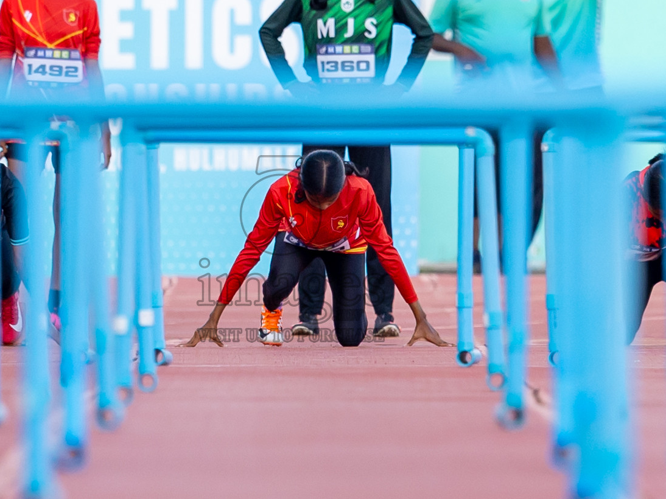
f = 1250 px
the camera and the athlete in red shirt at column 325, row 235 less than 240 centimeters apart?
no
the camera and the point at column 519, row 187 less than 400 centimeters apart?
yes
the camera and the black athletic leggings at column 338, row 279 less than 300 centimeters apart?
no
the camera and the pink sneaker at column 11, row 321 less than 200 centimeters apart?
no
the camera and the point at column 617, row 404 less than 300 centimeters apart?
yes
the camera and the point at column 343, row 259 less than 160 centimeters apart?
no
